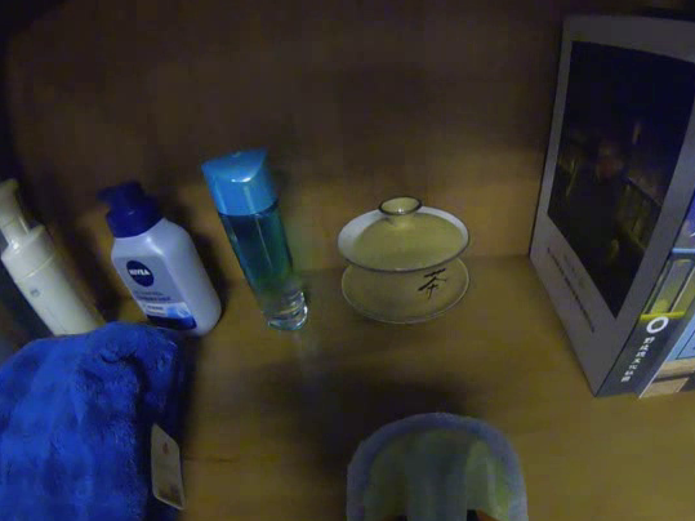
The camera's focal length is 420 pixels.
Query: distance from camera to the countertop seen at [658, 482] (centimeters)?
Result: roughly 14.9 centimeters
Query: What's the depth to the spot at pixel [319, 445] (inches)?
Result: roughly 8.5 inches
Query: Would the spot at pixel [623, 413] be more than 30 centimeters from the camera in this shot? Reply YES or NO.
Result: NO
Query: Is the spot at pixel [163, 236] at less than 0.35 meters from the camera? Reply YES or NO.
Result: YES
